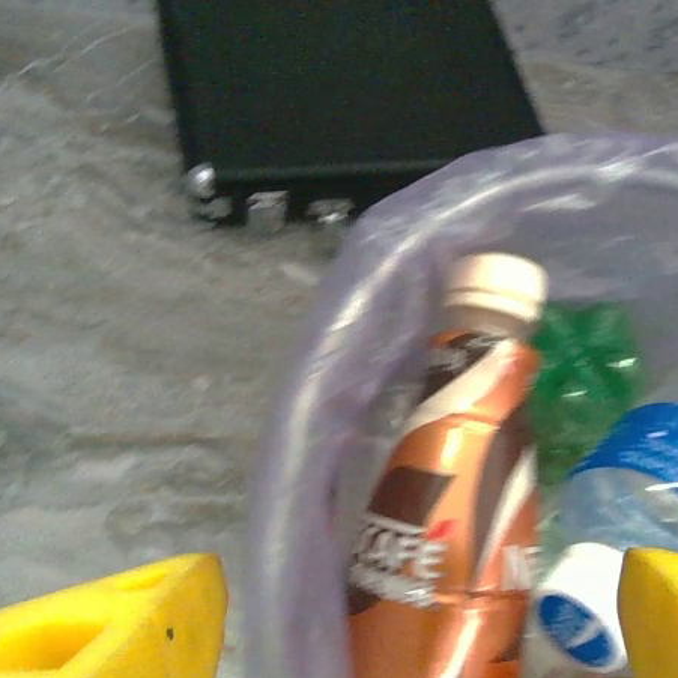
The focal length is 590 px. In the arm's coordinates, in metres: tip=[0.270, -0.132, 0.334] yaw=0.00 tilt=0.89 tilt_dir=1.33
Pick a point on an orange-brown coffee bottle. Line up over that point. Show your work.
Orange-brown coffee bottle: at (442, 556)
Where the gripper would land: (334, 599)
Gap right in the image ≈ 0.027 m
Gap up in the image ≈ 0.011 m
Image right, in the arm's axes = (cos(yaw), sin(yaw)) = (cos(0.00), sin(0.00)) = (1.000, 0.000)
Image up, in the arm's axes = (-sin(yaw), cos(yaw)) = (0.000, 1.000)
Move = gap right * image right + gap up * image up = 0.027 * (1.000, 0.000) + 0.011 * (0.000, 1.000) = (0.027, 0.011) m
New position = tip + move = (0.270, -0.132) + (0.027, 0.011) = (0.297, -0.121) m
Distance to move = sqrt(0.027^2 + 0.011^2) = 0.029 m
Lined up already (within 0.02 m)? 0.029 >= 0.02, so no
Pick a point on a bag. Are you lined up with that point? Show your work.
Bag: at (299, 451)
Where the gripper would land: (334, 599)
Gap right in the image ≈ -0.017 m
Gap up in the image ≈ 0.030 m
Image right, in the arm's axes = (cos(yaw), sin(yaw)) = (cos(0.00), sin(0.00)) = (1.000, 0.000)
Image up, in the arm's axes = (-sin(yaw), cos(yaw)) = (0.000, 1.000)
Move = gap right * image right + gap up * image up = -0.017 * (1.000, 0.000) + 0.030 * (0.000, 1.000) = (-0.017, 0.030) m
New position = tip + move = (0.270, -0.132) + (-0.017, 0.030) = (0.253, -0.102) m
Distance to move = sqrt((-0.017)^2 + 0.030^2) = 0.034 m
Lined up (within 0.02 m)? 0.034 >= 0.02, so no
